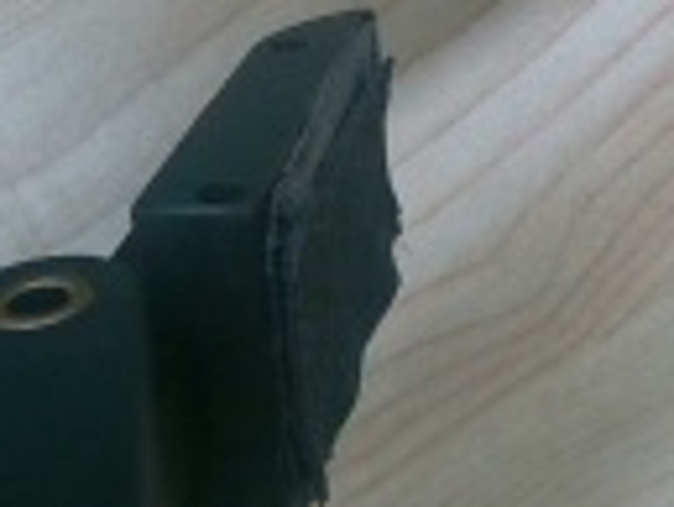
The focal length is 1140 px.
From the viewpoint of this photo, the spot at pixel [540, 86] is 17 centimeters away.
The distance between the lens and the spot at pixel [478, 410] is 16 centimeters.
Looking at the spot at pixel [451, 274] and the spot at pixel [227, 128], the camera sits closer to the spot at pixel [227, 128].
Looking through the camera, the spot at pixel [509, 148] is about 16 centimeters away.
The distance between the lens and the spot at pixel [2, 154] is 18 centimeters.
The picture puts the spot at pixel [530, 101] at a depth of 17 centimeters.
